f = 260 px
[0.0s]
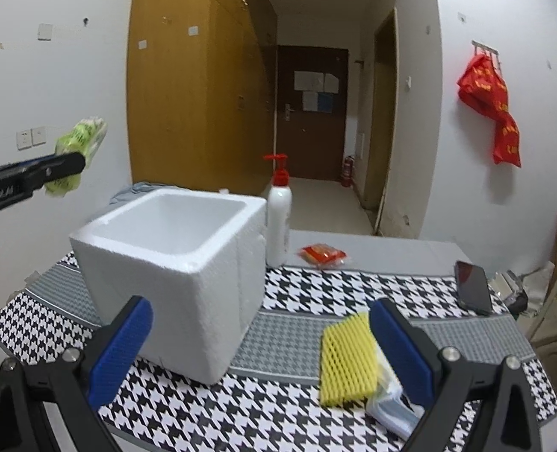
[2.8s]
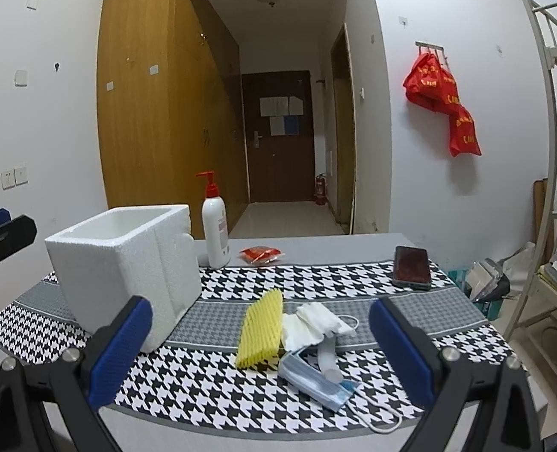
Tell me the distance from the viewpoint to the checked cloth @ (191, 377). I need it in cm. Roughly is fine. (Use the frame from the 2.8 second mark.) 27cm.
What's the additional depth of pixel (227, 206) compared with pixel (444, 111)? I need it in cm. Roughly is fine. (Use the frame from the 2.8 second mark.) 169cm.
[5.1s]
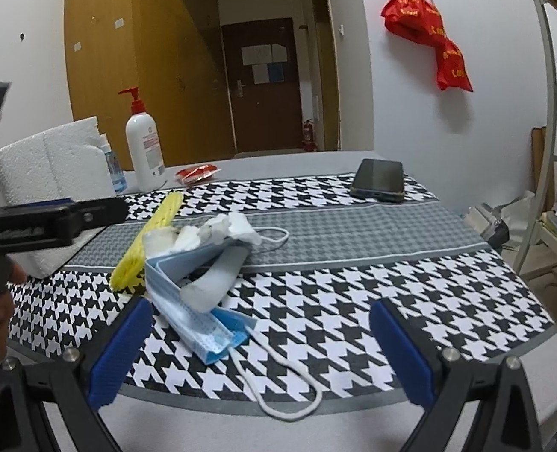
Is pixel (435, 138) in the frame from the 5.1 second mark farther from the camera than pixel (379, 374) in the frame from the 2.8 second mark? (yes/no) Yes.
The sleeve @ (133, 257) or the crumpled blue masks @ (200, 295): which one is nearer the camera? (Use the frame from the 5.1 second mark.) The crumpled blue masks.
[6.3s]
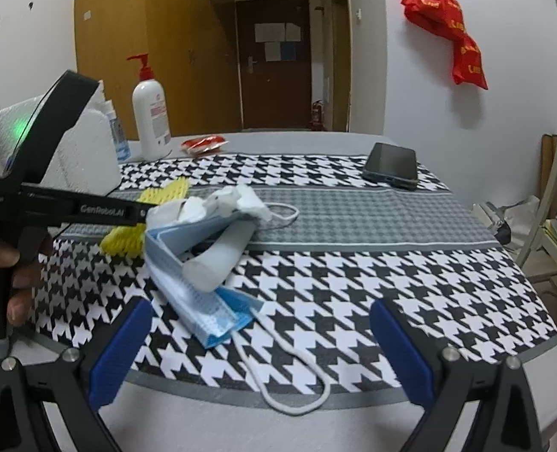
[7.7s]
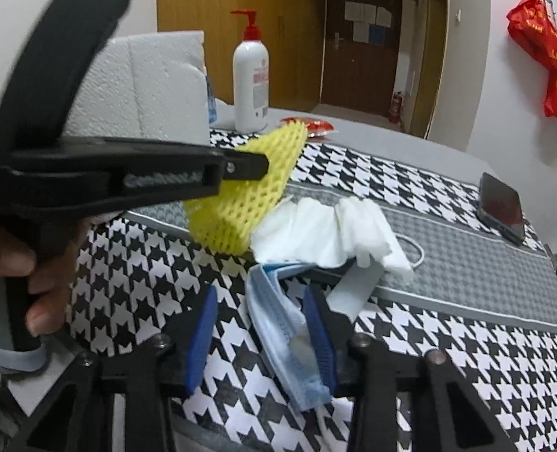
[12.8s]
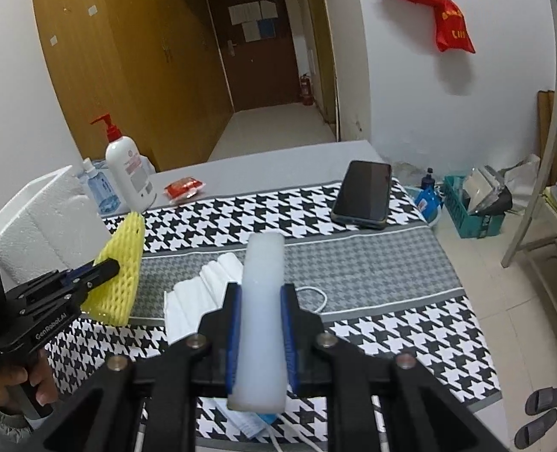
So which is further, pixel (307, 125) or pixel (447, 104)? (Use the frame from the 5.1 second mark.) Pixel (307, 125).
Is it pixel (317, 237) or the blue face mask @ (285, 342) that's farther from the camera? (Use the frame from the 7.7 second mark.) Pixel (317, 237).
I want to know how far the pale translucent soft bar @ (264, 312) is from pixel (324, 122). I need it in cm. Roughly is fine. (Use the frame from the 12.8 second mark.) 301cm.
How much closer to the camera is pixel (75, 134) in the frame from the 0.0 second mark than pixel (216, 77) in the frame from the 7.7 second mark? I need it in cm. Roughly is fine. 119cm.
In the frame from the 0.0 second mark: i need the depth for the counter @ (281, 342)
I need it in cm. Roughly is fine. 32cm.
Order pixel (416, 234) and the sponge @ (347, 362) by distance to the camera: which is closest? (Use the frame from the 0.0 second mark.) The sponge @ (347, 362).
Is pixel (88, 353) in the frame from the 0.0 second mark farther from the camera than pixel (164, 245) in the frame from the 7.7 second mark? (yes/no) No.
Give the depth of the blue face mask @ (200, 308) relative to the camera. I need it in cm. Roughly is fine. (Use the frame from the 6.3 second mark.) 14cm.
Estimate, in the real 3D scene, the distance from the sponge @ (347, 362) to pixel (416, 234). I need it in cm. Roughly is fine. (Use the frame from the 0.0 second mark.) 138cm.
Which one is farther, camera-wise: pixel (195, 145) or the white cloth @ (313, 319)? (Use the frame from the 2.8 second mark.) Pixel (195, 145).
